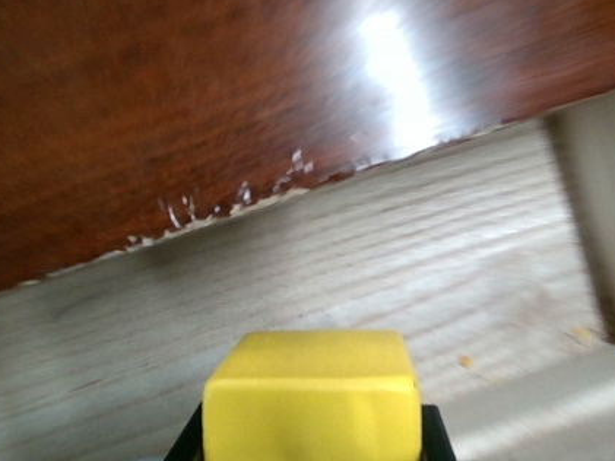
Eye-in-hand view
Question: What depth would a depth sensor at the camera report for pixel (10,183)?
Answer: 15.2 centimeters

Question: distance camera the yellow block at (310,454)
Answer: 13.0 centimeters

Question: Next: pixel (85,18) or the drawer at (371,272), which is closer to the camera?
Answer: pixel (85,18)

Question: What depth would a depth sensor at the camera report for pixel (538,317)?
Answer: 24.0 centimeters

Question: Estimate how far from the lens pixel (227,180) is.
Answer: 15.2 centimeters

